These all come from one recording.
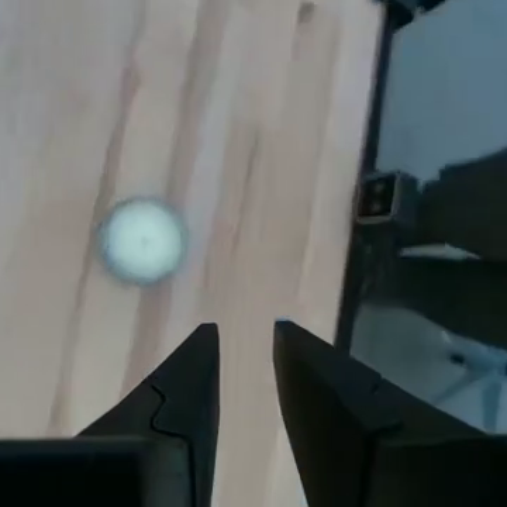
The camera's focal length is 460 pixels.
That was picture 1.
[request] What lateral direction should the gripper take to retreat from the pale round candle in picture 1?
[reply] right
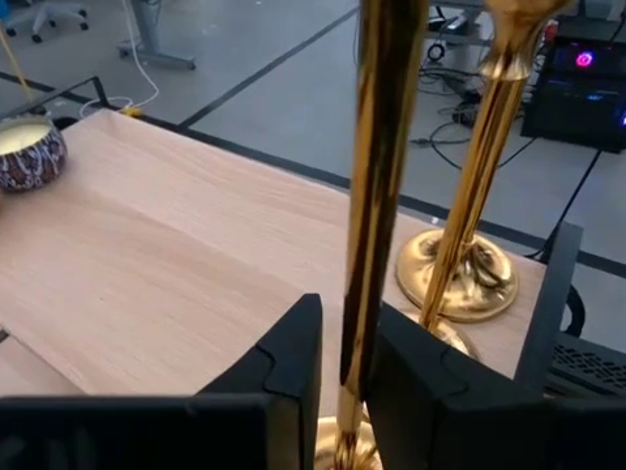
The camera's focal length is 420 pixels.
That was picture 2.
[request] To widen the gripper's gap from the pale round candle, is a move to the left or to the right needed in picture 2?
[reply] right
